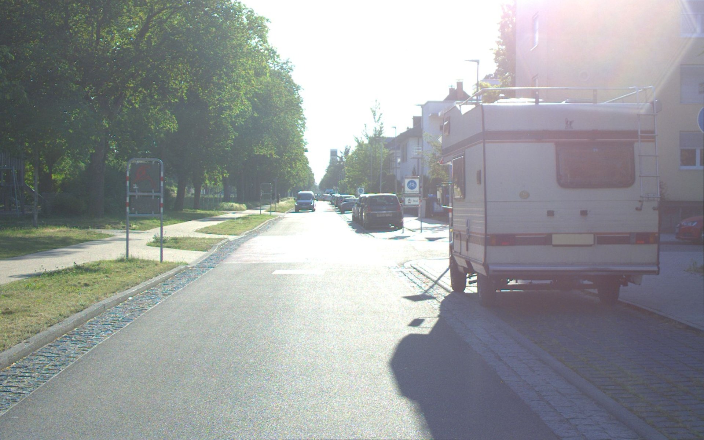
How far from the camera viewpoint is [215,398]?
9.46 metres

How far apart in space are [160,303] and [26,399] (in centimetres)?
790

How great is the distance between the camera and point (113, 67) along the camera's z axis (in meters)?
44.2

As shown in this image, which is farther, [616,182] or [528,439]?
[616,182]

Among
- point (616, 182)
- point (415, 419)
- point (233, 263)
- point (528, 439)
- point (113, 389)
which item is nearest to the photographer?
point (528, 439)

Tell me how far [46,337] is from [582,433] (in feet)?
21.0

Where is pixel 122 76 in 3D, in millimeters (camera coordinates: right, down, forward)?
(-8534, -5206, 47191)

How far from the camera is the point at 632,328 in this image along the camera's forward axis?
14264mm

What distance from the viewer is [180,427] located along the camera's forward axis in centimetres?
831

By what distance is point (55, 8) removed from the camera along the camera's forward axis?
143 ft

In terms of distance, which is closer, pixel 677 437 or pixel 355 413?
pixel 677 437

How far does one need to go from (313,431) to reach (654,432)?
2270 mm

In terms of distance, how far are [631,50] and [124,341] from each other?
42.4 m

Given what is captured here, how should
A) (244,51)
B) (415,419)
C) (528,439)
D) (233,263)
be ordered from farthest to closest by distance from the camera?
(244,51), (233,263), (415,419), (528,439)

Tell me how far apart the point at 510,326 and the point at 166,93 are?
134ft

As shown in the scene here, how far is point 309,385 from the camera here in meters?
10.0

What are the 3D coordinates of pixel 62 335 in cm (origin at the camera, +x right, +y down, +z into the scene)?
(-298, 123, 1303)

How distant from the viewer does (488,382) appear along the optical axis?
10.5 metres

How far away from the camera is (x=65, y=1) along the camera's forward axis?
48553 mm

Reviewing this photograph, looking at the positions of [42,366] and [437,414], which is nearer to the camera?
[437,414]

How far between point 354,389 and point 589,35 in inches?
1745

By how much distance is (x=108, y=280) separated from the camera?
68.6 feet

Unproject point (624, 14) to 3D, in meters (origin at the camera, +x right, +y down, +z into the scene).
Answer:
(11.42, -8.30, 52.18)
